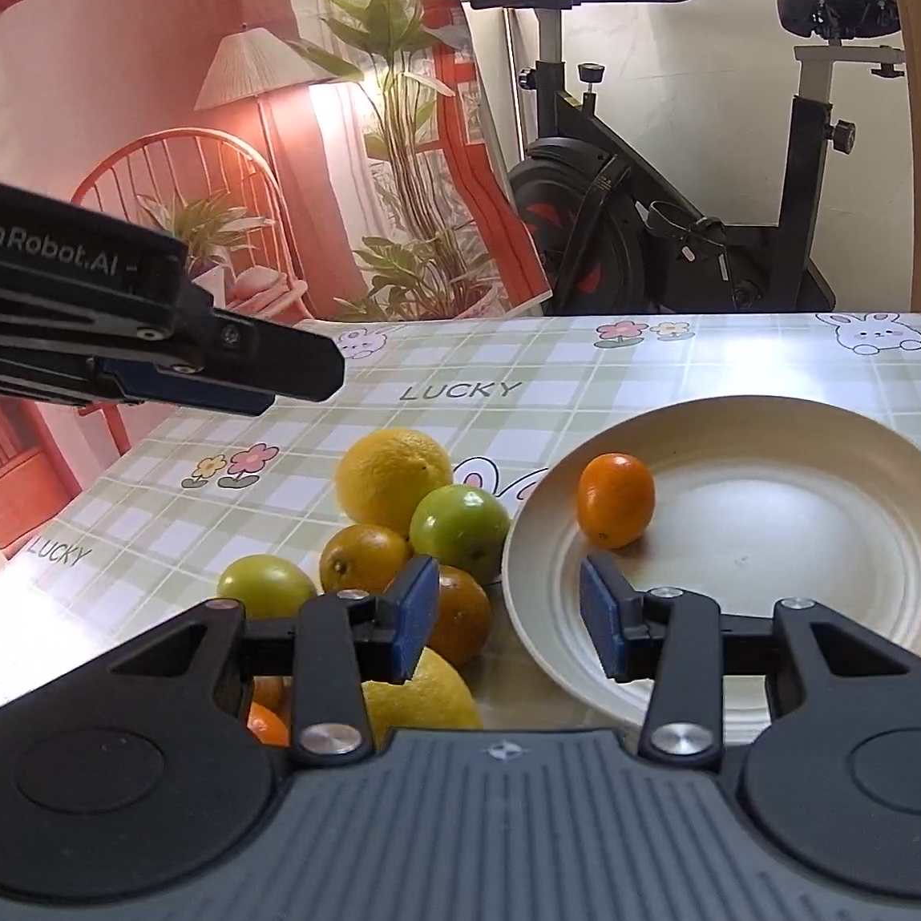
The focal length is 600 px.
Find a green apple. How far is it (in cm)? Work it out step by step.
Location: (458, 532)
Edge pixels: (416, 506), (503, 547)
Size in the image = √((503 − 416)² + (547 − 506)²) = 96 px
Real size ≈ 4.0 cm
Depth = focal length × real size ÷ size in the image = 600 × 4.0 ÷ 96 = 25.0 cm
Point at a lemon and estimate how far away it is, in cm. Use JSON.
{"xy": [393, 480], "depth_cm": 26.4}
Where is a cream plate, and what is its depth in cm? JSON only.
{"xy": [803, 532], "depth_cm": 22.9}
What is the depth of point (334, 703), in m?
0.063
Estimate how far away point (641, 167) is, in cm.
103.0
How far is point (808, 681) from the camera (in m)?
0.062
